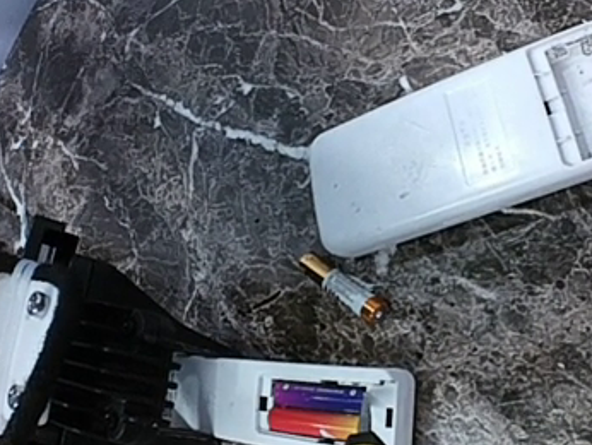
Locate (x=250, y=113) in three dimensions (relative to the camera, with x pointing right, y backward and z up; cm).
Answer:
(-2.3, -29.6, 5.5)

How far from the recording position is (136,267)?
1.075ft

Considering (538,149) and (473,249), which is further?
(473,249)

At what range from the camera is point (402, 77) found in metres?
0.245

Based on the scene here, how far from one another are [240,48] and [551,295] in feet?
0.691

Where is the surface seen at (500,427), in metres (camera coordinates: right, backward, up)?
(0.071, -0.188, -0.072)

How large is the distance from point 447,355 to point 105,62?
324mm

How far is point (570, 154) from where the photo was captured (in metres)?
0.179

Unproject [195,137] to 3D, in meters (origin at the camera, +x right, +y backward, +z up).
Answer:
(-0.055, -0.319, 0.046)

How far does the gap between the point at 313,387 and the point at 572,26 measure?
6.80 inches

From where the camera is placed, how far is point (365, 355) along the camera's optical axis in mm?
228

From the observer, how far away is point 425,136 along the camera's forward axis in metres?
0.211

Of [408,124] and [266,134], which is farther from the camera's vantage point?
[266,134]

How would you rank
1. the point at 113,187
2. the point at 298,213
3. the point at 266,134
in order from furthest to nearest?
the point at 113,187
the point at 266,134
the point at 298,213

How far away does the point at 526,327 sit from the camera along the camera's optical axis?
0.191m

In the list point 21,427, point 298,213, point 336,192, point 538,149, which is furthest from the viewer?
point 298,213

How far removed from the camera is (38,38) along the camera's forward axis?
0.500m

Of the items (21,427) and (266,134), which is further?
(266,134)

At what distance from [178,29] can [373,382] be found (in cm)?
25.5

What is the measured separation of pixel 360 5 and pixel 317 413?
186 mm

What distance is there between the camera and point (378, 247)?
0.732 feet

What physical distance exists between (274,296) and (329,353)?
39 mm

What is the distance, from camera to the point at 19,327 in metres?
0.151
